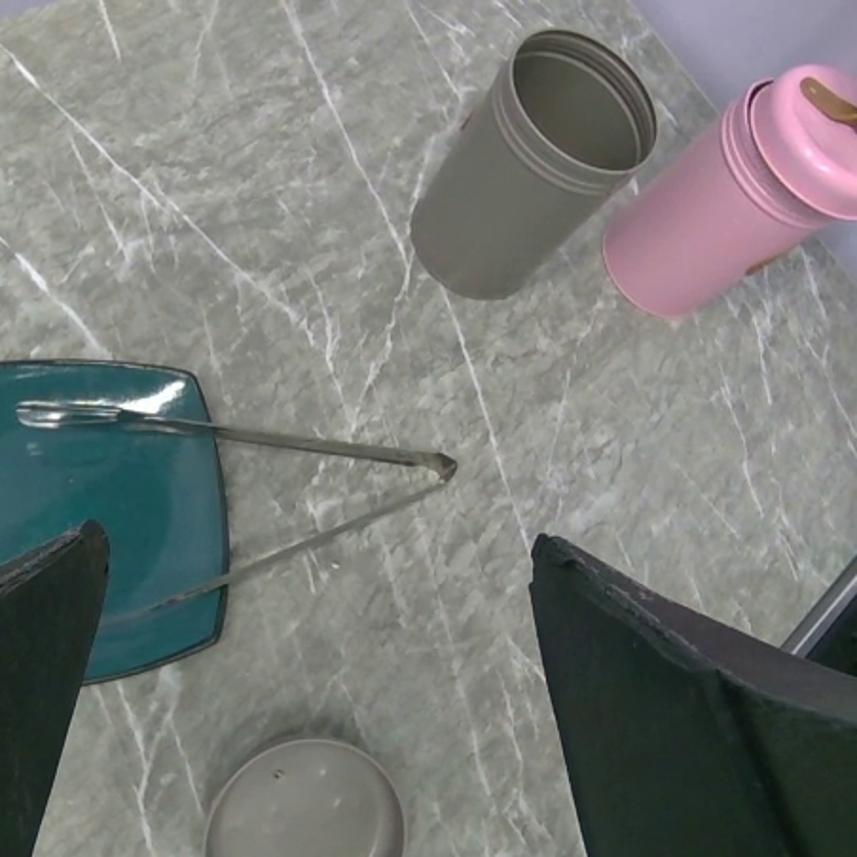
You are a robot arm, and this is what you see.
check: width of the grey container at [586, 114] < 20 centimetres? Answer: yes
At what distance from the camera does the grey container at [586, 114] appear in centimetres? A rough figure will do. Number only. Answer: 50
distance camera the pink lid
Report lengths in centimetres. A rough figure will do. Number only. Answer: 45
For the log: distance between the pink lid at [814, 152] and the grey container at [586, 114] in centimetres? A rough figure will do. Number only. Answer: 14
